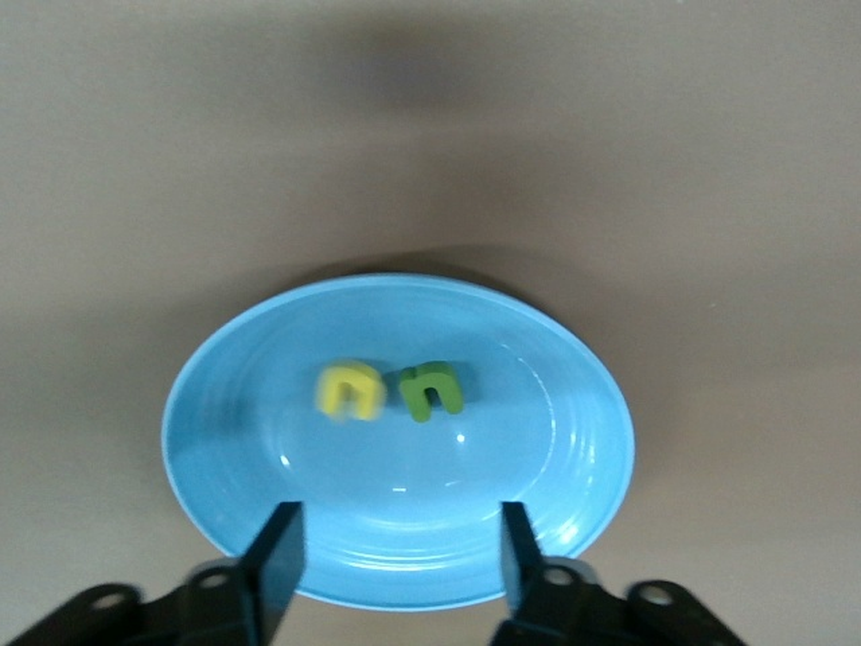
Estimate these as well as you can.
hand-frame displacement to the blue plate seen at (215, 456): left 8.5 centimeters, up 0.1 centimeters, forward 6.3 centimeters
